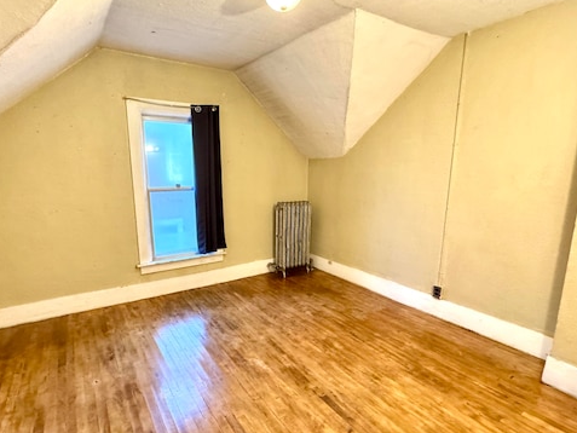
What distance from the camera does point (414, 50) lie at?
8.95ft

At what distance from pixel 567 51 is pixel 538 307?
5.38 feet

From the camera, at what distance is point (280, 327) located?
2.65 m

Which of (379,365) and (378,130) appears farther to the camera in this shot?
(378,130)

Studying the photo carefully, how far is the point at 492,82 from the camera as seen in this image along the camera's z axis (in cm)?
250

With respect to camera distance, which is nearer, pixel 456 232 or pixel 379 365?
pixel 379 365

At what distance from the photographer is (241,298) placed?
323cm

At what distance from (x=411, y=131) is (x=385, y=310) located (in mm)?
1633

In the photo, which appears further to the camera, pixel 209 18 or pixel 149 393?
pixel 209 18

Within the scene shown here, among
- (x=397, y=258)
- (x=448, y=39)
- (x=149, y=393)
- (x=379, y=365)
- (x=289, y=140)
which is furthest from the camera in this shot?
(x=289, y=140)

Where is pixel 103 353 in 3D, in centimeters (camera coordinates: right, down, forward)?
(-132, 98, 218)

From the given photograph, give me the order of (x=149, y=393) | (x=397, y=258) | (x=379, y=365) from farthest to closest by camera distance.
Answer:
(x=397, y=258), (x=379, y=365), (x=149, y=393)

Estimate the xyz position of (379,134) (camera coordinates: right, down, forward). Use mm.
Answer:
(874, -791, 3316)

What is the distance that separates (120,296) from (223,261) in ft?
3.70

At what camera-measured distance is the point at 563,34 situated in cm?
218

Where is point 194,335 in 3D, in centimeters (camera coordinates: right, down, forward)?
(-75, 94, 248)

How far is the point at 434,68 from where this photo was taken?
9.34ft

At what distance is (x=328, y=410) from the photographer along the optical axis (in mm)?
1736

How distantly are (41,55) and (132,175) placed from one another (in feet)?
4.37

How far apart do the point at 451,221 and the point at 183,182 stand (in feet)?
8.44

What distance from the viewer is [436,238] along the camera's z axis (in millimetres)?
2899

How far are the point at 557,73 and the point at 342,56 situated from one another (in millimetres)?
1354

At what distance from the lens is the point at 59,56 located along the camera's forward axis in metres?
2.10
